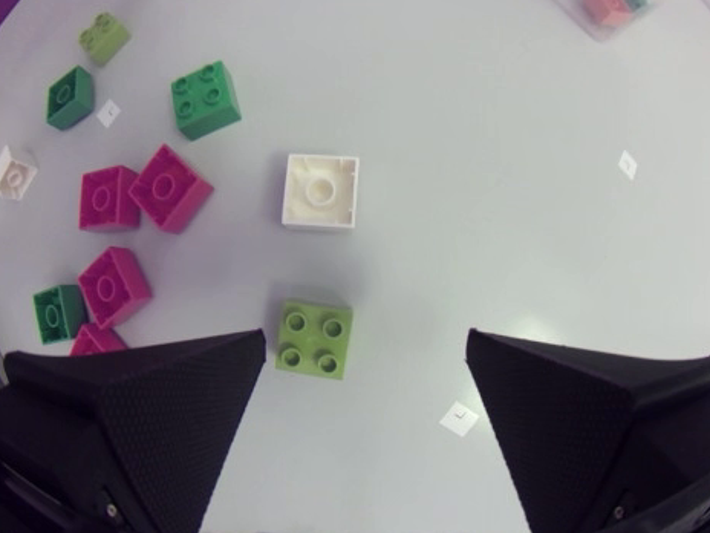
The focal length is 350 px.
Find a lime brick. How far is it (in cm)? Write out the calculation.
Position in the image: (314, 339)
Opposite edges: (279, 333), (347, 343)
Span in the image = sqrt((347 - 279)^2 + (343 - 333)^2) = 69 px
True span ≈ 3.0 cm
Depth = focal length * true span / span in the image = 350 * 3.0 / 69 = 15.2 cm
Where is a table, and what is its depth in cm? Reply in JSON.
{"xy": [553, 190], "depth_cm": 17.9}
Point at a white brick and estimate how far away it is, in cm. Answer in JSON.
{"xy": [320, 190], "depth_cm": 15.1}
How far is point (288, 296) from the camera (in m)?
0.167
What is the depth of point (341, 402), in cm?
16.5
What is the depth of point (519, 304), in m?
0.173
